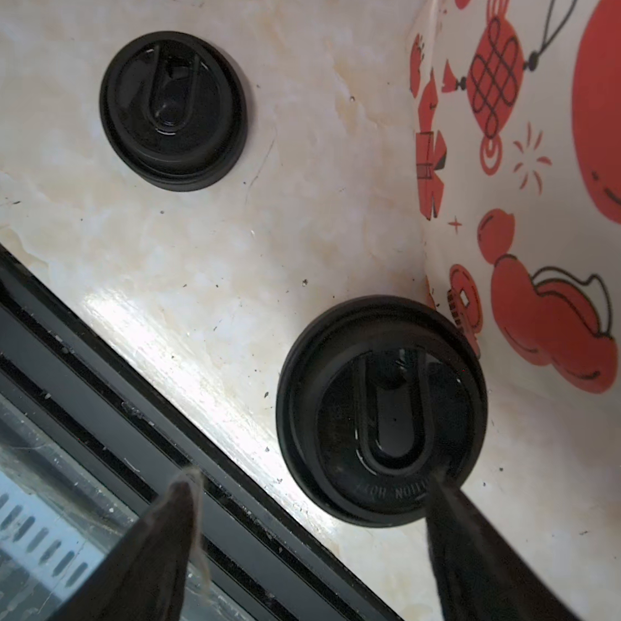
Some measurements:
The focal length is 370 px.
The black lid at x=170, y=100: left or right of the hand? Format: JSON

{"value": "left"}

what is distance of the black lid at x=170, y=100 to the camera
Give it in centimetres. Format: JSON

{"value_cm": 22.3}

